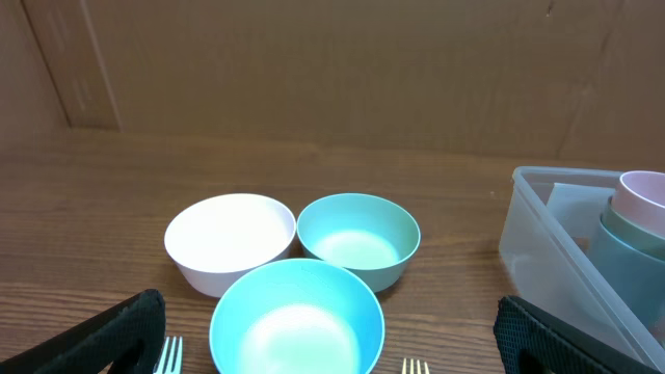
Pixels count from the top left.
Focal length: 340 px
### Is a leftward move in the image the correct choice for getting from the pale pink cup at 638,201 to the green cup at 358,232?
Yes.

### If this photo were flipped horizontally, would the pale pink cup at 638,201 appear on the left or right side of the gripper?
Left.

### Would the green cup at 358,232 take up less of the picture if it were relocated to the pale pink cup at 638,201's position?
No.

